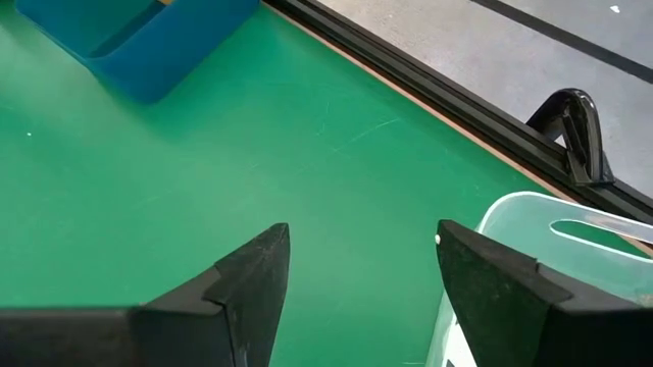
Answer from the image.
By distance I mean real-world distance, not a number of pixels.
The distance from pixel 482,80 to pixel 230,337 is 1433mm.
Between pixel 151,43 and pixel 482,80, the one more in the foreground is pixel 151,43.
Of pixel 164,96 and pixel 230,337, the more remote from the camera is pixel 164,96.
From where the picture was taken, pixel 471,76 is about 1290mm away.
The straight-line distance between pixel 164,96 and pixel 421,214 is 251mm.
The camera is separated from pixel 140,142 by 287mm.
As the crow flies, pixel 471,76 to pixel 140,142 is 1299mm.
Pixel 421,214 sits 239mm from the camera.
